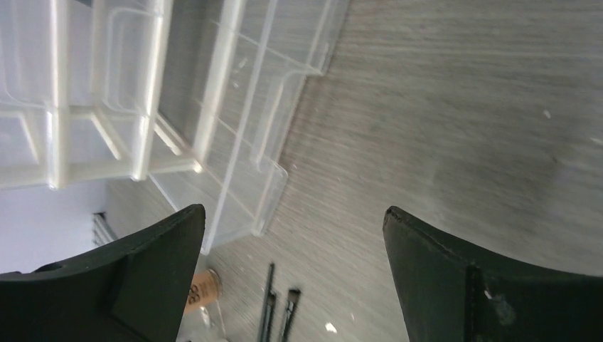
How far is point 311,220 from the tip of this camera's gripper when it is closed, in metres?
0.10

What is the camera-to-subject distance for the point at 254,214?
278mm

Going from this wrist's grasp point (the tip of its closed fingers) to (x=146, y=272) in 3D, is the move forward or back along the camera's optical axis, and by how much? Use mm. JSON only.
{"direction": "back", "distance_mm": 56}

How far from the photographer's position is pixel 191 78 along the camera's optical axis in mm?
353

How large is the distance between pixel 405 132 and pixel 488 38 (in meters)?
0.06

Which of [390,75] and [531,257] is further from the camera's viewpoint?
[390,75]

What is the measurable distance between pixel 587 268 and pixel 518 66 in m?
0.10

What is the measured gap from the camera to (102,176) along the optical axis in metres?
0.28

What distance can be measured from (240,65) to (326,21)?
103mm

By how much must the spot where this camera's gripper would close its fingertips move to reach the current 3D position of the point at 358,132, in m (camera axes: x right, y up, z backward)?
(0.044, 0.047, -0.059)

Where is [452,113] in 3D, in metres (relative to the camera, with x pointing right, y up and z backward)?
(0.084, 0.033, -0.166)

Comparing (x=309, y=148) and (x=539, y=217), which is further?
(x=309, y=148)

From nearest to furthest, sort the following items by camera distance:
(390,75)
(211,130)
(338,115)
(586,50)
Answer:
(586,50), (390,75), (338,115), (211,130)

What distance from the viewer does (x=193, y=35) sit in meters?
0.34

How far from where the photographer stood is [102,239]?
0.69 metres

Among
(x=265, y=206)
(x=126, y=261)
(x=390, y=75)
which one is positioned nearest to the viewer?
(x=126, y=261)

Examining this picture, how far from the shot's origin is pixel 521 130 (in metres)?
0.15

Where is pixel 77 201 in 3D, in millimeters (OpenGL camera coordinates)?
(-505, -60, -697)

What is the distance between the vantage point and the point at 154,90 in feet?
0.85

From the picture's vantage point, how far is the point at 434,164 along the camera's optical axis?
0.18m

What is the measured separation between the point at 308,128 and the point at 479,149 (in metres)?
0.12

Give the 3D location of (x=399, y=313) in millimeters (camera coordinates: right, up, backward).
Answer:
(67, -90, -200)

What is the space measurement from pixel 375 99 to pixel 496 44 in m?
0.07

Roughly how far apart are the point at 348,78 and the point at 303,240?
13.1 cm

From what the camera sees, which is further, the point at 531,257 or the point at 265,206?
the point at 265,206

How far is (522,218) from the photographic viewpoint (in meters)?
0.15

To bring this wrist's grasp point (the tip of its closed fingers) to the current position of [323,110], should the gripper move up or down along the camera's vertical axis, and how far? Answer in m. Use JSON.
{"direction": "up", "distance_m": 0.065}
